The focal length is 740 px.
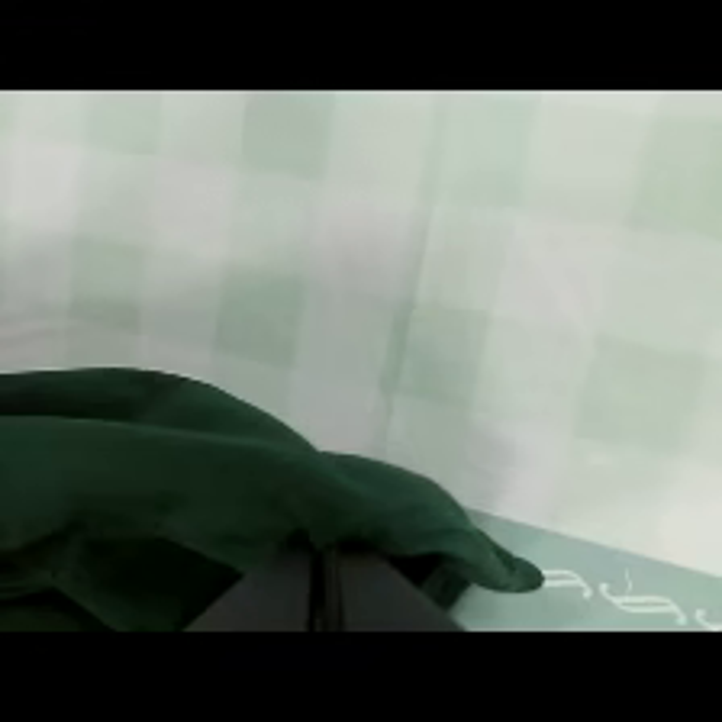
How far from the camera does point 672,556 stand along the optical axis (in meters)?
0.282

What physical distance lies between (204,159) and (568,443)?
7.61 inches

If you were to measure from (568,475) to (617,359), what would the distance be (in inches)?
1.92

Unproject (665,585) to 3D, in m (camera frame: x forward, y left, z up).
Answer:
(0.285, -0.135, -0.071)

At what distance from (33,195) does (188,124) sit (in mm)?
89

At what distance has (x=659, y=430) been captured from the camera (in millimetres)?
276

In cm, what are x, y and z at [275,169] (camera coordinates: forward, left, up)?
(31.1, 1.6, 9.8)

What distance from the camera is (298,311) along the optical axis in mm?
318

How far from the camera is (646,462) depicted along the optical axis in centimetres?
27.9

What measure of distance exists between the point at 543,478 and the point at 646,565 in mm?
50

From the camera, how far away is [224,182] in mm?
319

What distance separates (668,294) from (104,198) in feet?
0.796

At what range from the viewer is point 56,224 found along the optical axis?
353mm

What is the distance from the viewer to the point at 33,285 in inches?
14.33

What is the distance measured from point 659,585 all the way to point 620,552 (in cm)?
1.8

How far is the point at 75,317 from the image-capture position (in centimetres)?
35.9

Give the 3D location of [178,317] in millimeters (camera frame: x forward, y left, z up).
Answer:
(339, 62, 38)

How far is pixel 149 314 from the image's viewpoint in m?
0.344
